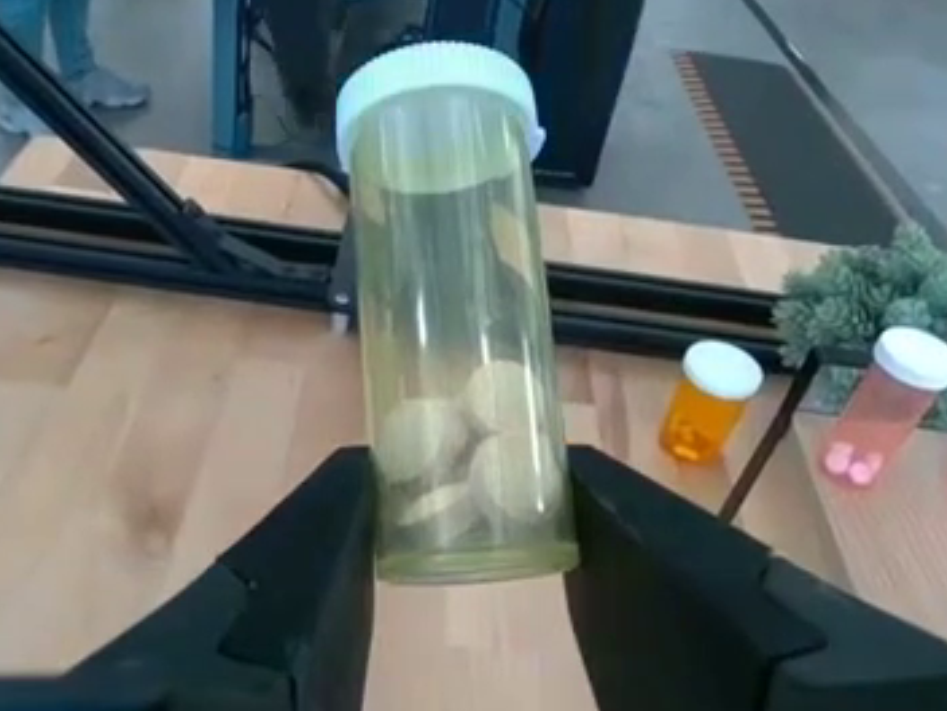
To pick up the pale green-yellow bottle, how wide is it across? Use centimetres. ~2 cm.
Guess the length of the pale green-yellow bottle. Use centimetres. ~7 cm.
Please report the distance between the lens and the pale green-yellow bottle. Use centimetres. ~10 cm.
